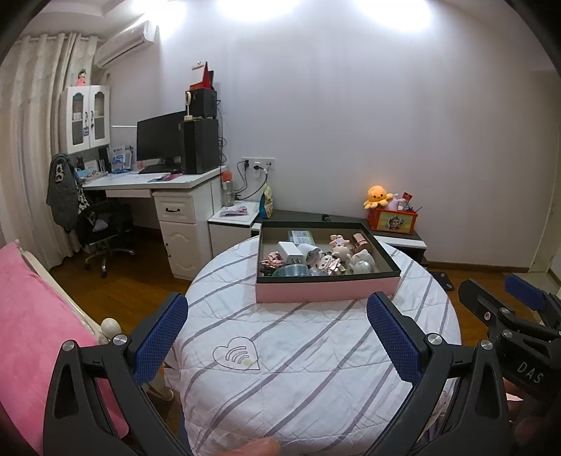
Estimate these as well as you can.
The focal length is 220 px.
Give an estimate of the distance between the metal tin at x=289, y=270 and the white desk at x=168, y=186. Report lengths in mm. The distance is about 1071 millimetres.
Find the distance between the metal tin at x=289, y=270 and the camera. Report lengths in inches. Looks like 15 inches.
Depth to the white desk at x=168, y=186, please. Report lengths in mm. About 1157 millimetres from the camera.
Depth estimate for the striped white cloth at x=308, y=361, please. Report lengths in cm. 26 centimetres or so.
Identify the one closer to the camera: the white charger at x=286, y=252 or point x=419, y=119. The white charger at x=286, y=252, it seems.
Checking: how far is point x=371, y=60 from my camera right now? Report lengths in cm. Its depth is about 106 centimetres.
